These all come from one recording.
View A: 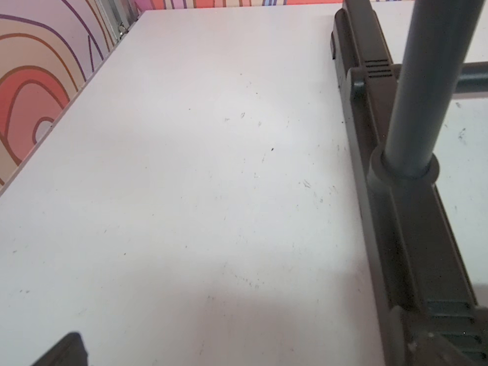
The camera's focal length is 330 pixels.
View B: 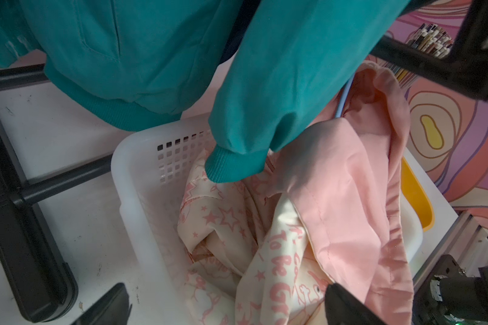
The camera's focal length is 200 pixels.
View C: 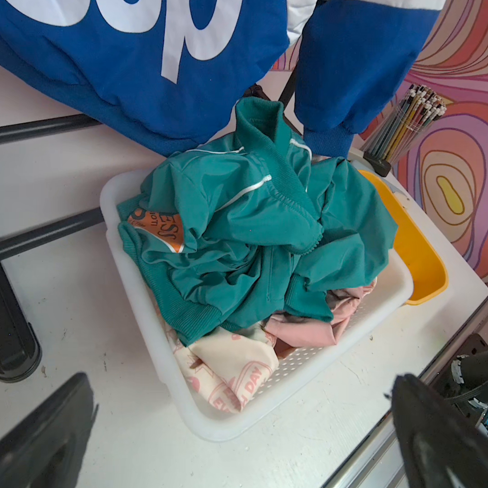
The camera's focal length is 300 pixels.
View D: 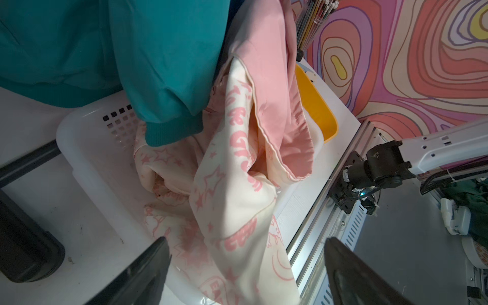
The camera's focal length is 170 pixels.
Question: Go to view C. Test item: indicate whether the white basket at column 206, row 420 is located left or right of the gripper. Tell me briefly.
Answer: Left, that's it.

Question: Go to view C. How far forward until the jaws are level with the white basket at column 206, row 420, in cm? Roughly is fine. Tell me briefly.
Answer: 8 centimetres ahead.

